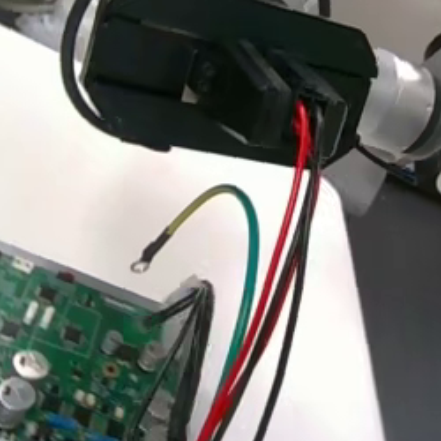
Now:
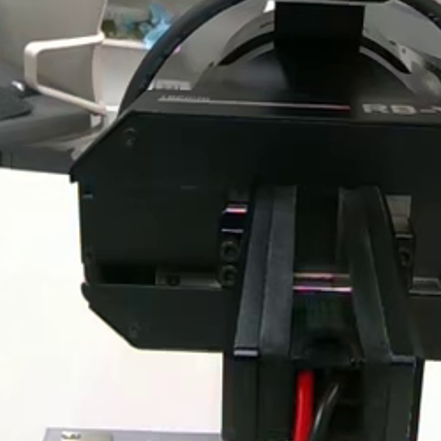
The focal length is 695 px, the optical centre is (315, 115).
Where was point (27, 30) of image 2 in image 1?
out of view
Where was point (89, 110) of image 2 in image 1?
out of view
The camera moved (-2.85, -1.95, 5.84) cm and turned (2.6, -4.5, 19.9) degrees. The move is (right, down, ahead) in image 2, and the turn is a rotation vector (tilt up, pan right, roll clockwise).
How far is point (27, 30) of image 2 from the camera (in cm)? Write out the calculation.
Match in image 1: out of view, so can't triangulate
Estimated depth ≈ 179.7 cm
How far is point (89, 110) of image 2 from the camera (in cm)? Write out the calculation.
Match in image 1: out of view, so can't triangulate
Estimated depth ≈ 178.2 cm
